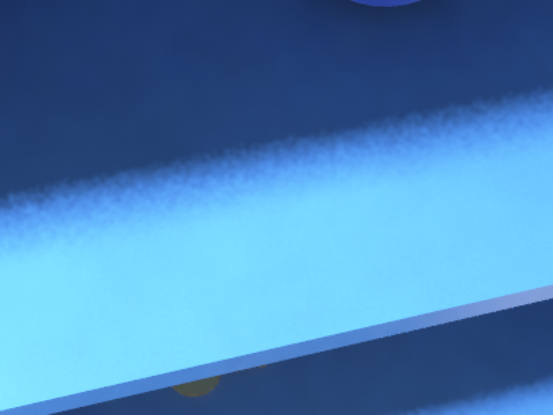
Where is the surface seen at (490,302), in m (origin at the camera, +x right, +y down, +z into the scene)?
(0.056, 0.025, 0.242)

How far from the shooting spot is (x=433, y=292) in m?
0.242

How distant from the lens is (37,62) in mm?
290

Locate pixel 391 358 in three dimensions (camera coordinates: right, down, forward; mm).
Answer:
(52, 68, 421)

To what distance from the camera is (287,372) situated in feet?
1.370

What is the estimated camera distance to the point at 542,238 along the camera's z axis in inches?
9.87

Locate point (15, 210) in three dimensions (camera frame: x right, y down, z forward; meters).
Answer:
(-0.073, 0.001, 0.258)

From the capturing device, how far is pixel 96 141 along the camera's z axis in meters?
0.272

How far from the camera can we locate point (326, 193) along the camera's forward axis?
0.853 feet

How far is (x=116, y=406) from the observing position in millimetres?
410

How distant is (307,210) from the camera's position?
257 mm

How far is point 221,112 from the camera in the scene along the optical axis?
0.277 meters
